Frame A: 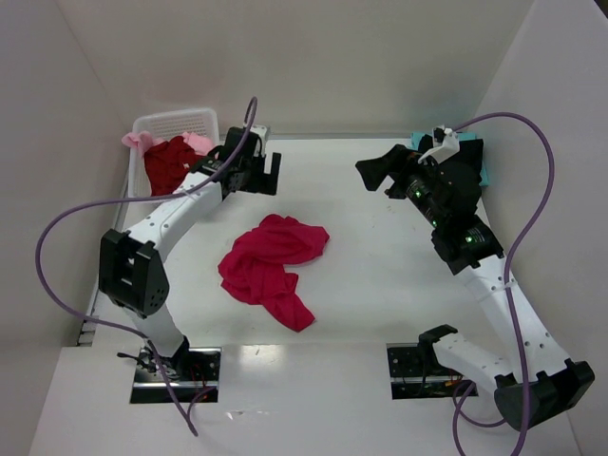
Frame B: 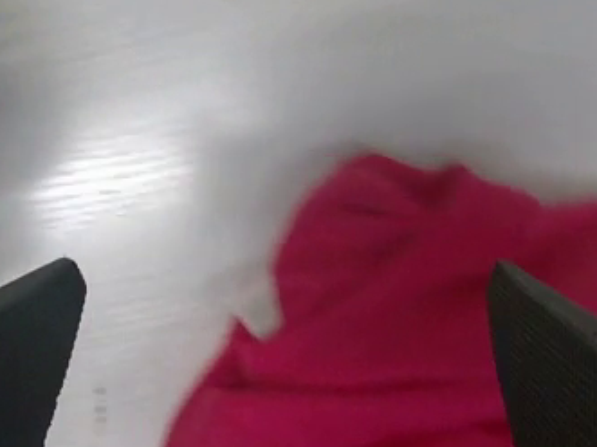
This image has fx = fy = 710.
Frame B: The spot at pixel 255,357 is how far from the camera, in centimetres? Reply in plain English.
From where the picture was taken, the spot at pixel 255,357 is about 28.9 cm away.
